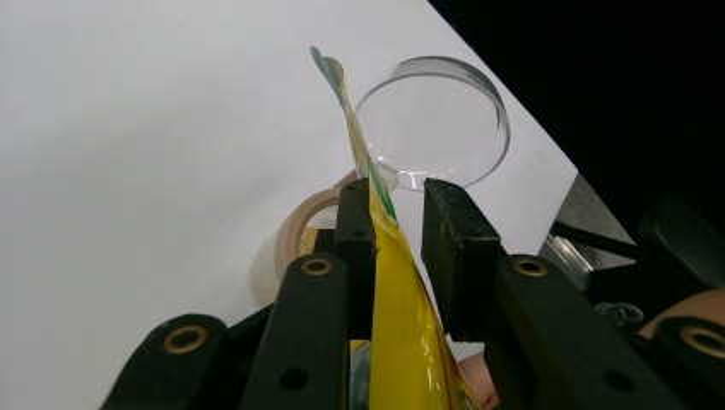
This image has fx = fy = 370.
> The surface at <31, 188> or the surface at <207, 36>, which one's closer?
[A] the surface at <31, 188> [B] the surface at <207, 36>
[A]
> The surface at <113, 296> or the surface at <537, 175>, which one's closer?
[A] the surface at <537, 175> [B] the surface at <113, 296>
[B]
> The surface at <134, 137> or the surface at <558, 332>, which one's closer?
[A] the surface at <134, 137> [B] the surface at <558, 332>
[B]
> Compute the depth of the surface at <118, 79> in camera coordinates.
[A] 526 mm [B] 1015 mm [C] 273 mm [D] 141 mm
[C]
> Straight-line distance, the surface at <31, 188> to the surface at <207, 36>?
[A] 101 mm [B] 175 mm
[B]
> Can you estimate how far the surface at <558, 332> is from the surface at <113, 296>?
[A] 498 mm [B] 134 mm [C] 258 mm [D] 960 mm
[C]
